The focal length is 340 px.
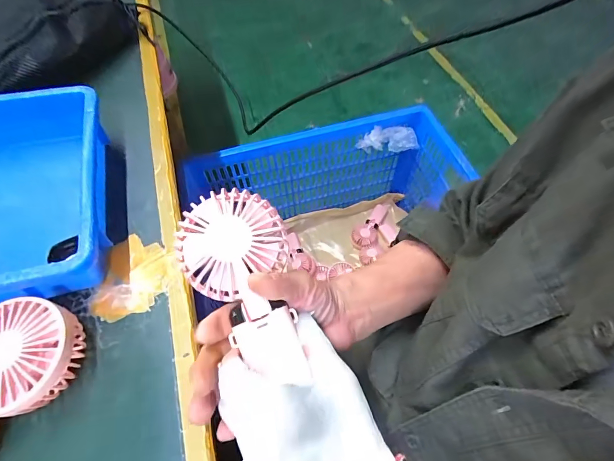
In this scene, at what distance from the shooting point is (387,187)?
3.860 ft

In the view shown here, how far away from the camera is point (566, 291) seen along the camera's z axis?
0.660 feet

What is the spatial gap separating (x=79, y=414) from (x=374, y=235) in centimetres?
95.0

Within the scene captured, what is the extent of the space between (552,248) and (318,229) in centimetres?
100.0

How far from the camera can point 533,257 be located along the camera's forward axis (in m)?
0.211

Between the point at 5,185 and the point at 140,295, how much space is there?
20.6 cm

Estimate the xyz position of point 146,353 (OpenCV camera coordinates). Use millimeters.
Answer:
(-143, 110, 306)

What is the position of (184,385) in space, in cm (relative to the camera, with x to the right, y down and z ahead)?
(-10.4, 13.1, 29.0)

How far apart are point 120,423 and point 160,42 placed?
6.652ft

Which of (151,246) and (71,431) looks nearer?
(71,431)

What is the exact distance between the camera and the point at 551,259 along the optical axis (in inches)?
8.04

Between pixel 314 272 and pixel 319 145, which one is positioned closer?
pixel 319 145

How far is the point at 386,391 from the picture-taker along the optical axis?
0.340m

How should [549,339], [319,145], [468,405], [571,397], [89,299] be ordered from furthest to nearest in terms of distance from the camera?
[319,145]
[89,299]
[468,405]
[549,339]
[571,397]

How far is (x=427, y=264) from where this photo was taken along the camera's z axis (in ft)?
1.153

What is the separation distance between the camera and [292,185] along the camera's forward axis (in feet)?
3.383

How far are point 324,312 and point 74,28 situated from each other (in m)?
0.533

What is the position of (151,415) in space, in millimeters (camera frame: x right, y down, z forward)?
(-128, 152, 281)

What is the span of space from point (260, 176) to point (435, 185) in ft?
1.608

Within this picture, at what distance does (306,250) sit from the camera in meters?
1.169

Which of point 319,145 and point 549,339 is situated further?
point 319,145

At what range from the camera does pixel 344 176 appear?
3.490 feet

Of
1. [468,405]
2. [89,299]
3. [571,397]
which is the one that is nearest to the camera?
[571,397]
